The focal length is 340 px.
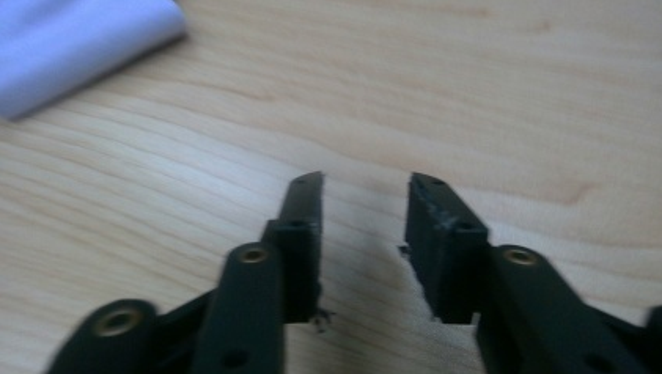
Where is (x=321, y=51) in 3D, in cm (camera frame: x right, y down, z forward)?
(-0.5, -6.6, 16.5)

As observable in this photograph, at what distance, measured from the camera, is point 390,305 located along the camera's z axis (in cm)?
11.0

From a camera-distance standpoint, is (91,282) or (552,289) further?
(91,282)

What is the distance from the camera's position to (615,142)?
0.481ft

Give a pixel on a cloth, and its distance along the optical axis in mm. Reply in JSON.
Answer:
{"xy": [76, 46], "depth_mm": 136}

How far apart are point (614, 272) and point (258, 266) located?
125mm

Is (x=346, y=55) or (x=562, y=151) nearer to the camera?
(x=562, y=151)

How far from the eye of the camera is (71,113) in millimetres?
141

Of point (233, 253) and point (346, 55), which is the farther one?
point (346, 55)

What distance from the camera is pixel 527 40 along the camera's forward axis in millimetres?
177

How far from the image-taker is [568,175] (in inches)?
5.40

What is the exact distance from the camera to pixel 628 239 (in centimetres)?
12.5

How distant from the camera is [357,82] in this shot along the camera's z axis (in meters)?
0.157

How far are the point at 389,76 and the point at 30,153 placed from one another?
151 mm

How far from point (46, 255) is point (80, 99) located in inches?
2.72

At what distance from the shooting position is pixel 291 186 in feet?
0.304

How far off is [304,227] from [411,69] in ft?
0.386

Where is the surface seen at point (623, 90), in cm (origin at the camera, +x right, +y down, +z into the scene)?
(14.0, -4.6, 16.2)
